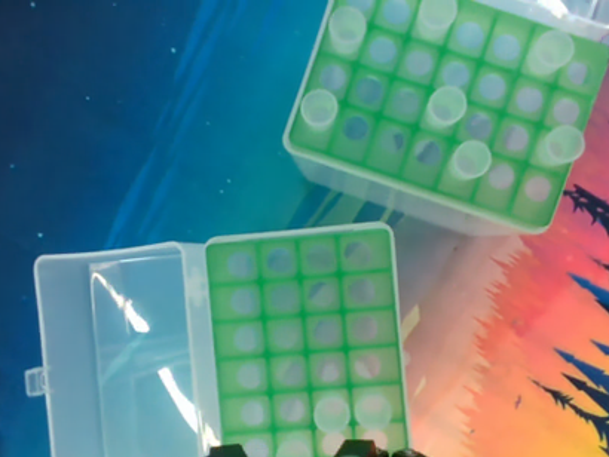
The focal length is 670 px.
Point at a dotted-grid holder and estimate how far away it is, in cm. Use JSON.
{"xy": [303, 297], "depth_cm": 30.2}
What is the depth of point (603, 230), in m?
0.427
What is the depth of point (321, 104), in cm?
28.8
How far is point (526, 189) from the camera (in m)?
0.296
